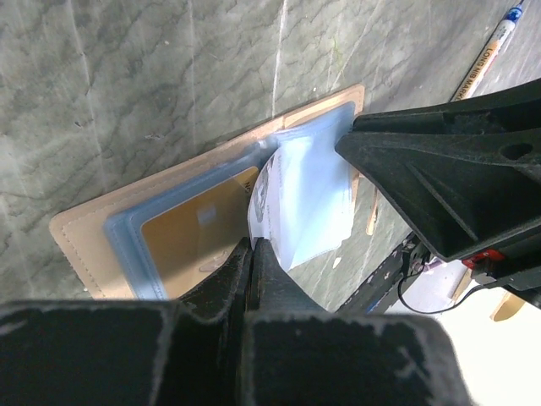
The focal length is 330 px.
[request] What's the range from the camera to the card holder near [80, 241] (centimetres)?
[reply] 11.3 cm
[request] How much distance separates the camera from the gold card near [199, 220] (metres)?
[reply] 0.138 m
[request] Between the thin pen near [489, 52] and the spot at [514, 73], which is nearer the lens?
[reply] the thin pen near [489, 52]
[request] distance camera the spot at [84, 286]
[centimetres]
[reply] 12.5 cm
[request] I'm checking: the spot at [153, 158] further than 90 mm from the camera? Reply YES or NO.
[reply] YES
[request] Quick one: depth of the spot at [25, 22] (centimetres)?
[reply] 8.1 cm
